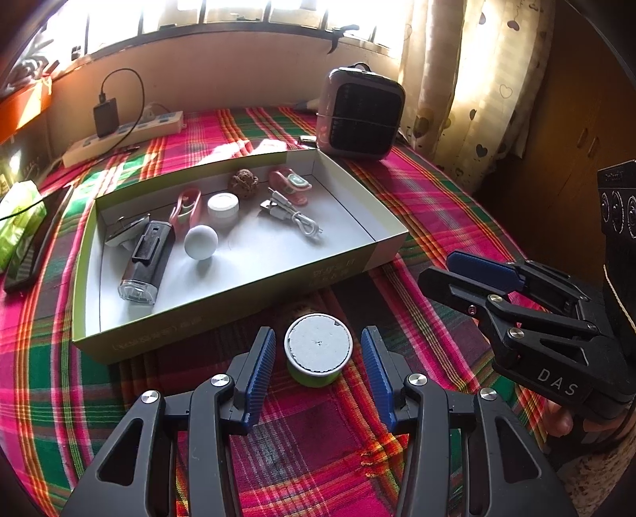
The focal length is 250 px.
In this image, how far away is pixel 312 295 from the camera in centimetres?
17.3

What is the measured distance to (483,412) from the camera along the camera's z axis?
54 millimetres

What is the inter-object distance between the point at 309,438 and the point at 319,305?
3.53 inches

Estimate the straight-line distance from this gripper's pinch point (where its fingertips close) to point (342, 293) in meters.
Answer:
0.055

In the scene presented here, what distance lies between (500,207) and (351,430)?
3.439 ft

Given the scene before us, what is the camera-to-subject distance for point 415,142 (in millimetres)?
448

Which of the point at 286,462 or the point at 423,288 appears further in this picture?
the point at 423,288

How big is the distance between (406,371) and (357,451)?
7.0cm

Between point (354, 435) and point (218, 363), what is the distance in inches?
3.56

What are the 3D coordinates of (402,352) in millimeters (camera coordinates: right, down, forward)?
(58, 57, 156)

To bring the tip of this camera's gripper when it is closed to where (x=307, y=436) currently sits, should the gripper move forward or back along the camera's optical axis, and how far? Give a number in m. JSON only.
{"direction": "back", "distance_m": 0.018}

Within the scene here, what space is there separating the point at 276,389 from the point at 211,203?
0.151 m

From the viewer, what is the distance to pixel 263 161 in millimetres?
228

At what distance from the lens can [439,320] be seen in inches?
7.04

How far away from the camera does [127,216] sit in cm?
17.9

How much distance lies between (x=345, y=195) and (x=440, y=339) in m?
0.160

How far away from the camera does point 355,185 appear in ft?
0.720

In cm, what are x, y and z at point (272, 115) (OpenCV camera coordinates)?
(-9.6, -32.2, 43.2)

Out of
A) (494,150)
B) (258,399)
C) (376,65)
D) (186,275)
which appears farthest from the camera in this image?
(494,150)

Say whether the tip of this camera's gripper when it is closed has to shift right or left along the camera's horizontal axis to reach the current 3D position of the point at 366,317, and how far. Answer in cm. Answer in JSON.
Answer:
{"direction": "right", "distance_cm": 3.5}

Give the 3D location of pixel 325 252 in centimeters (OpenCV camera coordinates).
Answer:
(0.6, -1.5, 20.0)

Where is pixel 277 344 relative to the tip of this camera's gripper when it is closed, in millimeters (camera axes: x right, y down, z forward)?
(-25, 11, 15)

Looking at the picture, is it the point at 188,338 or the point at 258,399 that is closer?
the point at 258,399

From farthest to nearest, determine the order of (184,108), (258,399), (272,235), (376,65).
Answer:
(376,65), (184,108), (272,235), (258,399)

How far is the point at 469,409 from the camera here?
6.1cm

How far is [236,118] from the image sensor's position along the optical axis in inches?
15.57

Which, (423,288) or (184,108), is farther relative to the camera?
(184,108)
